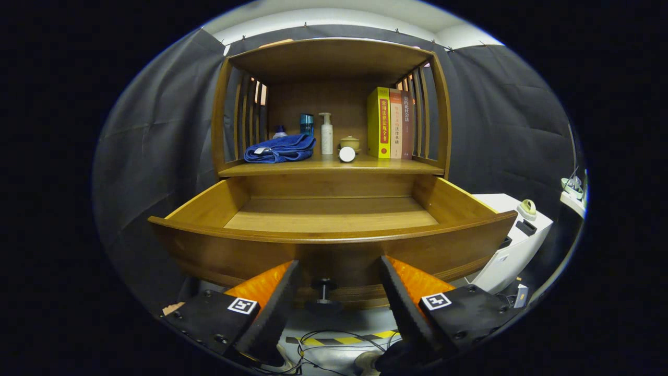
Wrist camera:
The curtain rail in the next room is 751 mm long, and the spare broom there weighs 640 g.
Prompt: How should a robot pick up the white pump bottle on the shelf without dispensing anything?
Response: Grip its body, not the pump

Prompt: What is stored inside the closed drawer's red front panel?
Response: The drawer is actually open, and its front is brown wood rather than red.

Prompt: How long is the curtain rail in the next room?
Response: The curtain rail is 751 mm long.

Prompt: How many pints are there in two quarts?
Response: Four pints

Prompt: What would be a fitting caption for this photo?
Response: Robot gripper facing an open wooden drawer

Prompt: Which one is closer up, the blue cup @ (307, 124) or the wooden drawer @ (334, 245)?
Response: wooden drawer

